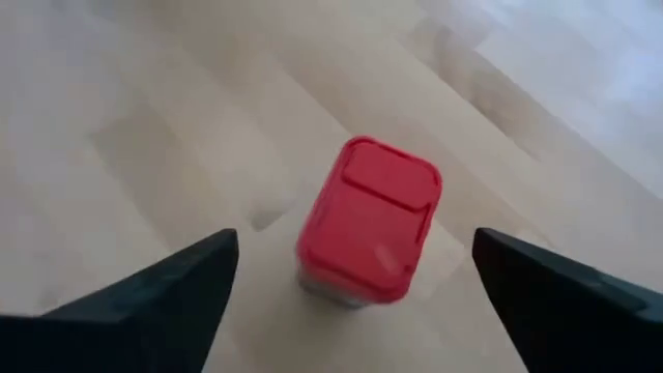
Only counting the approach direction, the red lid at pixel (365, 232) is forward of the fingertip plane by 28mm.
